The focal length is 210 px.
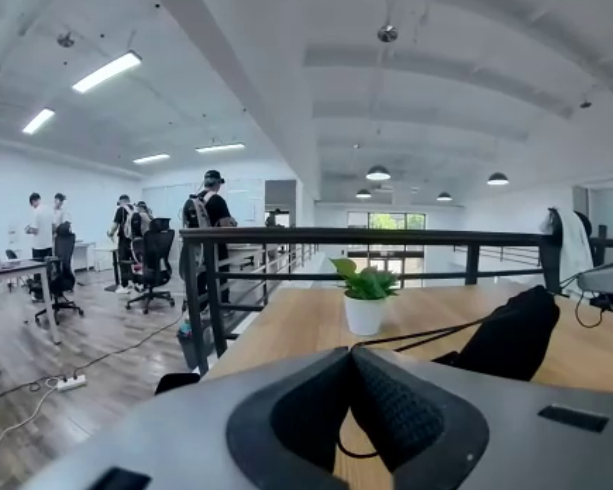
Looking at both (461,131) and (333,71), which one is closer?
(333,71)

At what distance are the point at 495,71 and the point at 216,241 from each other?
168.96 inches

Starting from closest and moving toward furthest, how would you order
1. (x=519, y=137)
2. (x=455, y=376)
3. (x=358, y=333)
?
(x=455, y=376)
(x=358, y=333)
(x=519, y=137)

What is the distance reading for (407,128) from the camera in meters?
3.933

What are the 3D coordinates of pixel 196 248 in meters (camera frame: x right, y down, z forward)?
(-0.612, 0.019, 1.154)

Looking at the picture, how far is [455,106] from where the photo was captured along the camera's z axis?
3010 millimetres

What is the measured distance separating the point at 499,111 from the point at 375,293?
16.434 feet

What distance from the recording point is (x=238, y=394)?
63 millimetres

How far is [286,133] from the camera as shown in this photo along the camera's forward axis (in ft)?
8.741

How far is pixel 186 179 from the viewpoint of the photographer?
5.089 m

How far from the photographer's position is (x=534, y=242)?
2.668 feet

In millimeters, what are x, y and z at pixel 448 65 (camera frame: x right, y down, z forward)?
(2001, -2761, 2171)

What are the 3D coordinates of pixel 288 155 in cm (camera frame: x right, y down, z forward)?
(-30.8, -137.2, 317.2)

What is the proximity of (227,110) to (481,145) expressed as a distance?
5.707 m

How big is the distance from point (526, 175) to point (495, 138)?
1302 millimetres

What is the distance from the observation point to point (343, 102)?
3.609 meters

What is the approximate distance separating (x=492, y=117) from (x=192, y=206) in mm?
5425

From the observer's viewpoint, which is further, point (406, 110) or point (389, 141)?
point (389, 141)

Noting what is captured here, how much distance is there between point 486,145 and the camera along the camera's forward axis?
12.201ft

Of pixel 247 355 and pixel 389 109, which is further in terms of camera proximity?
pixel 389 109

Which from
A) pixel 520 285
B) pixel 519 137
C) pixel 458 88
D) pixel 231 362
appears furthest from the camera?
pixel 519 137

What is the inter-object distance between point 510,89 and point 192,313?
513.7 cm

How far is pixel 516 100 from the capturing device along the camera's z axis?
7.417ft
